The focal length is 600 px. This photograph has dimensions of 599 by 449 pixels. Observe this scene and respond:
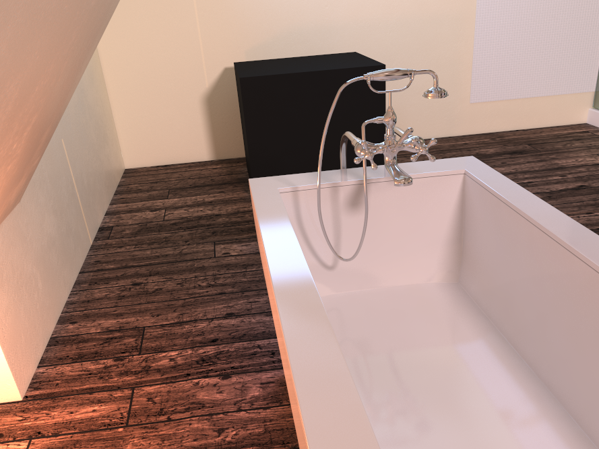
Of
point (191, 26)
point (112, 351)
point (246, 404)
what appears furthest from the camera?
point (191, 26)

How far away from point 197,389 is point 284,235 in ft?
2.63

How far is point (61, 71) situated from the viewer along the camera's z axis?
1.67 m

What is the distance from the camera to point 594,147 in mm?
4477

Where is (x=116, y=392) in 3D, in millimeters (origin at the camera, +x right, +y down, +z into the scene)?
(-646, 593, 2070)

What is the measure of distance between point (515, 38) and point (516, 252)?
3655 millimetres

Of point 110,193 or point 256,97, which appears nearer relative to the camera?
point 256,97

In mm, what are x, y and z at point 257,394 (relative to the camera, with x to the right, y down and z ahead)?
(-145, 583, 2012)

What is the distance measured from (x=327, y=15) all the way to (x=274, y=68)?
3.28 feet

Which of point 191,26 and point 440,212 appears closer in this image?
point 440,212

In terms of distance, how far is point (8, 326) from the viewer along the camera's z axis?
2.03 m

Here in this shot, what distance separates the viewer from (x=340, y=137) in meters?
3.77

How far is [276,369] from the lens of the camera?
2135 millimetres

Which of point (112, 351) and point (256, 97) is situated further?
point (256, 97)

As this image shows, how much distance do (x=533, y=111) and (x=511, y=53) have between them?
54 cm

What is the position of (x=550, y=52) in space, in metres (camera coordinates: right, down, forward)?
(2.00, -1.37, 4.89)

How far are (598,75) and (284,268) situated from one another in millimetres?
4582

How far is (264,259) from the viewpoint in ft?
5.19

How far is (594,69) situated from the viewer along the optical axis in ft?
16.4

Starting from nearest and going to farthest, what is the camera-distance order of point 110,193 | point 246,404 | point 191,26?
point 246,404 → point 110,193 → point 191,26

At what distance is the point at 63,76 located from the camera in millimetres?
1747

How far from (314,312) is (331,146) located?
2687 mm

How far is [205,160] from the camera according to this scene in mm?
4852
